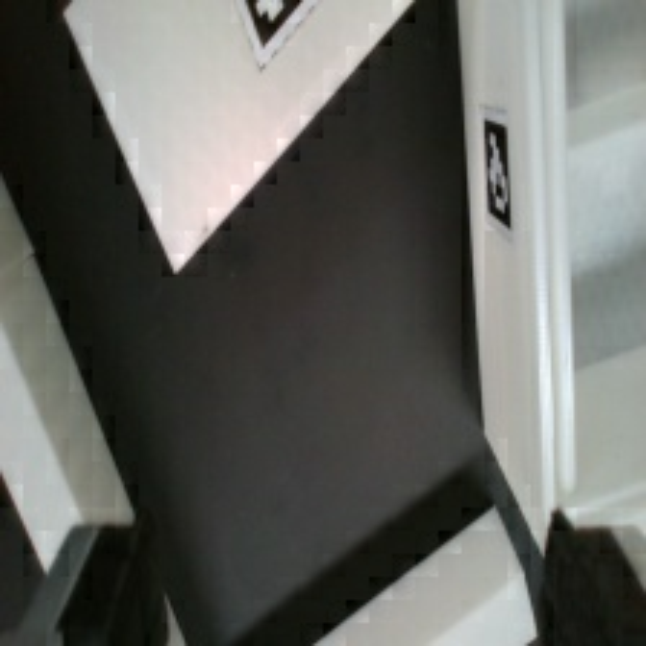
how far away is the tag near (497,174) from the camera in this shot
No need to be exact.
approx. 6 inches
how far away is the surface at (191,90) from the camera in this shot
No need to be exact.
approx. 6 inches
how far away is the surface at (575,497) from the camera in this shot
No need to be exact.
approx. 7 inches
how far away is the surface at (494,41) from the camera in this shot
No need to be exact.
approx. 6 inches
